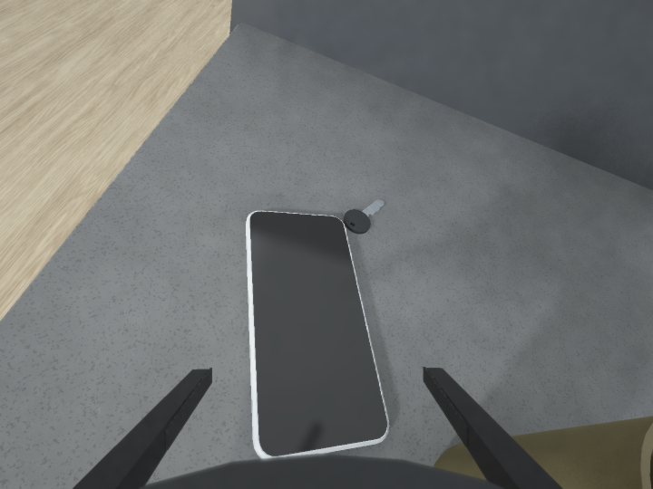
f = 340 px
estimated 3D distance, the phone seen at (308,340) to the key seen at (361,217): 11.5 cm.
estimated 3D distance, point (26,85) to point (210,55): 71.7 cm.
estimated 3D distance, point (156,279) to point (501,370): 23.6 cm.
